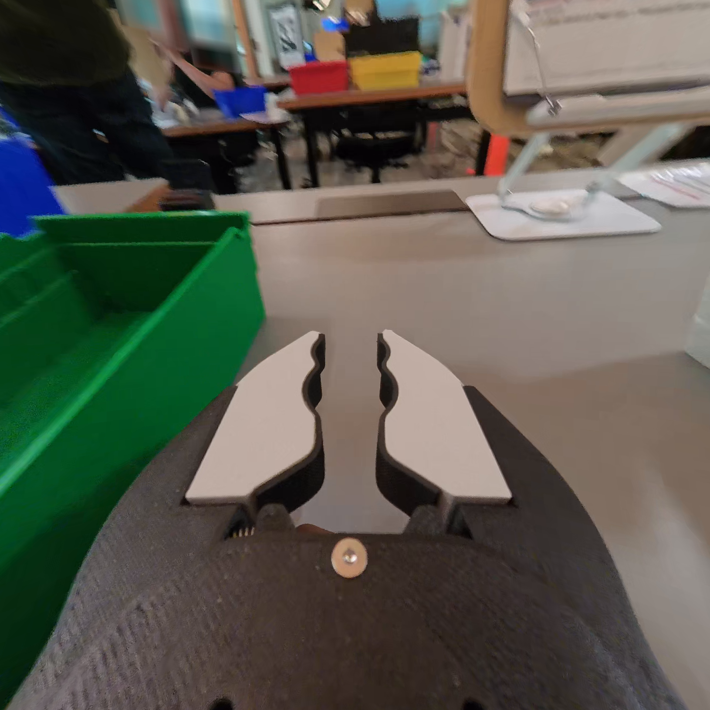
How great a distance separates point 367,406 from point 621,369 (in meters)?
0.207

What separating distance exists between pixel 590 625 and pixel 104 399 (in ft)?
0.542

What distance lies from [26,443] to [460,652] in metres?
0.319

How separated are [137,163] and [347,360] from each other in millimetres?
1399

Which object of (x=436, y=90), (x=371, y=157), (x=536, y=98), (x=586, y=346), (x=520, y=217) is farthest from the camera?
(x=371, y=157)

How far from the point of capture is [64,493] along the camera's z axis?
115 mm

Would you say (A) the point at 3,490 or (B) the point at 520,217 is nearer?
(A) the point at 3,490

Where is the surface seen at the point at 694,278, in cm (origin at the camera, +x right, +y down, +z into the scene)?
(36.3, -8.2, 31.9)

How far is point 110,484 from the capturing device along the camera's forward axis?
13.6 centimetres

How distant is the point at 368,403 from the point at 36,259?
1.073 feet

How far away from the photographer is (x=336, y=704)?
0.037 m

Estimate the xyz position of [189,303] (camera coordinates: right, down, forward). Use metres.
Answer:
(-0.099, -0.031, 0.179)

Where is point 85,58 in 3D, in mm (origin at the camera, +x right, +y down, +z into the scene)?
(-799, -878, 883)

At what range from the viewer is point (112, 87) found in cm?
97.2

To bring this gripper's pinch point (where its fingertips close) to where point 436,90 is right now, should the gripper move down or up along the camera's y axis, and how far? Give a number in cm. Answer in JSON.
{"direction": "up", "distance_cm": 118.0}

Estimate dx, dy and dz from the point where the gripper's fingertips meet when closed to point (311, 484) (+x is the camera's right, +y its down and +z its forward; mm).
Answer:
(-9, 42, -71)

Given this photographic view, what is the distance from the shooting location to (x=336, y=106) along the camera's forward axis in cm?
148.5

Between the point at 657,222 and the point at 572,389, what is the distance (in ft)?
1.202

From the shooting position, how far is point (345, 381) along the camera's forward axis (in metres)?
0.248

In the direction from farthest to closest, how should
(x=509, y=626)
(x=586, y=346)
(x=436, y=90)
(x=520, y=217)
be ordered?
(x=436, y=90) > (x=520, y=217) > (x=586, y=346) > (x=509, y=626)

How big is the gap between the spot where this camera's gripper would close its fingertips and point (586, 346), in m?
0.234

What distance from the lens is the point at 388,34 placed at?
1.799 metres

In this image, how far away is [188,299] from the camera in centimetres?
17.7

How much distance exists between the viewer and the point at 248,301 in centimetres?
26.8

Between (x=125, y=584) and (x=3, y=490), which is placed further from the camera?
(x=3, y=490)

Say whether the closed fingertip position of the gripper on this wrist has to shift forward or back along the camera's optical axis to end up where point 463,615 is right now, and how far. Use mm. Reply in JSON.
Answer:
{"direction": "back", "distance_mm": 101}
